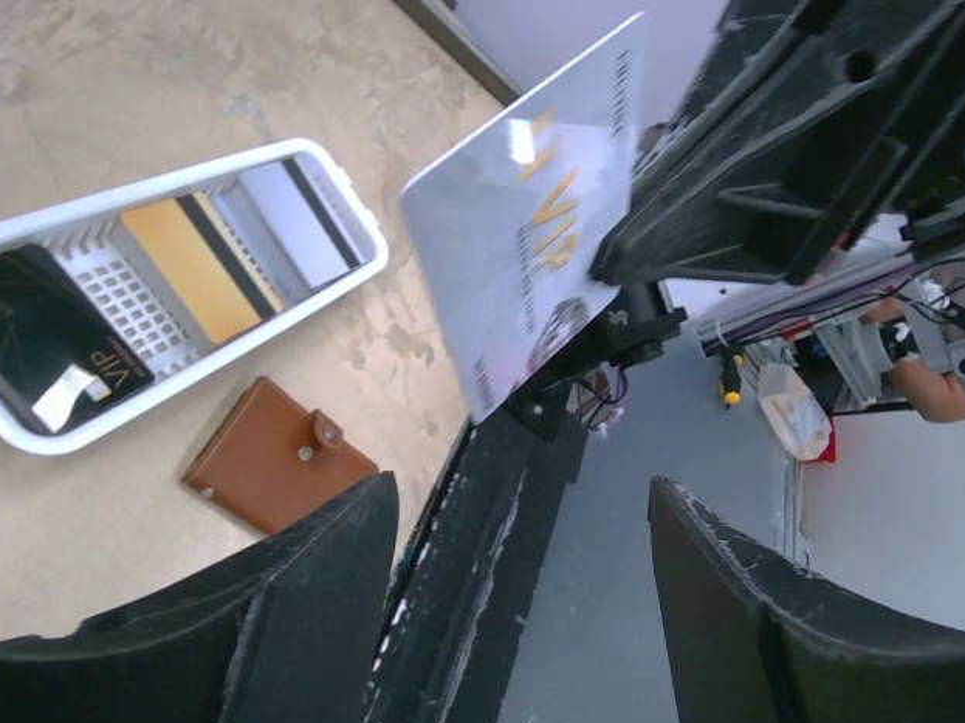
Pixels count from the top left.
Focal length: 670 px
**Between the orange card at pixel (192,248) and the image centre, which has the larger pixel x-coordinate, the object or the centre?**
The centre.

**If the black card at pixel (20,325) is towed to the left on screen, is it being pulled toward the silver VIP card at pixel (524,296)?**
No.

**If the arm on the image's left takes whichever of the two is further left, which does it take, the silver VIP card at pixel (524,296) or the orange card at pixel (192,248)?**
The orange card.

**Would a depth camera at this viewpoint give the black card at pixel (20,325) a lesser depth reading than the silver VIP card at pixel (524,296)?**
No.

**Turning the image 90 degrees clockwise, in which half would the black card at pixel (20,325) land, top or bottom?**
Top.

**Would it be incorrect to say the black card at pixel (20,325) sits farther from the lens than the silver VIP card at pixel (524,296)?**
No.

